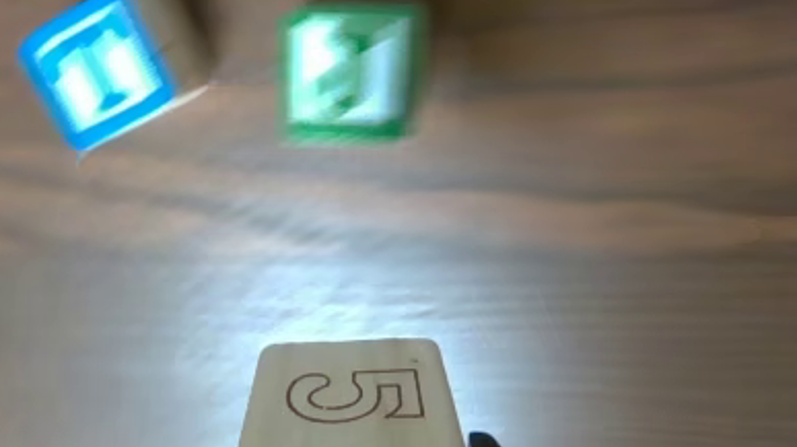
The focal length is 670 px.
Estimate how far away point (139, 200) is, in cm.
20.6
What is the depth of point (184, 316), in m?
0.22
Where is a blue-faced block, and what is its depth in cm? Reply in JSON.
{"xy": [101, 71], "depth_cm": 16.2}
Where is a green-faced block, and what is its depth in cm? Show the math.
Location: (351, 73)
Edge pixels: (281, 71), (425, 71)
Span in pixels = 425 - 281 = 144 px
Real span: about 3.3 cm
Depth = focal length * real span / span in pixels = 670 * 3.3 / 144 = 15.4 cm
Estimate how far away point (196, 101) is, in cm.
19.2
